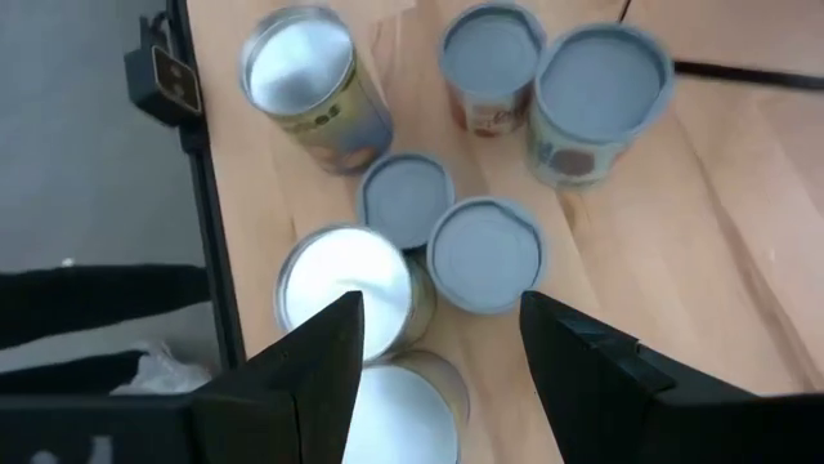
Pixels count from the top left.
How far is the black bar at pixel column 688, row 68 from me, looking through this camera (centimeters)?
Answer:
28.2
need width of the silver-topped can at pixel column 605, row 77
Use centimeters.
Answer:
6.1
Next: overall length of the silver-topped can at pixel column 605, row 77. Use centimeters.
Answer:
9.5
